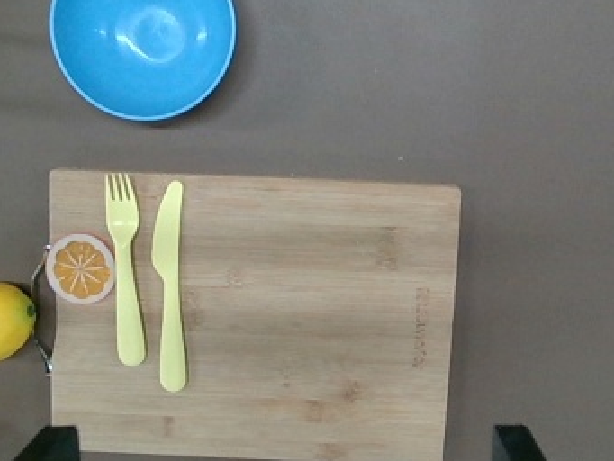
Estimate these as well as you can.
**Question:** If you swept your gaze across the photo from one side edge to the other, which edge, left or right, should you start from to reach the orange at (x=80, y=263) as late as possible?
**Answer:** right

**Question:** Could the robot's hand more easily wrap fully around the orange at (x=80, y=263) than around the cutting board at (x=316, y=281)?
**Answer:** yes

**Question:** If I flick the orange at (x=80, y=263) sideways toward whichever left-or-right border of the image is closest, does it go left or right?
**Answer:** left

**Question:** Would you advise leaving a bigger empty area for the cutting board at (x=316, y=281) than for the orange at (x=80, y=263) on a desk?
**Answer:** yes

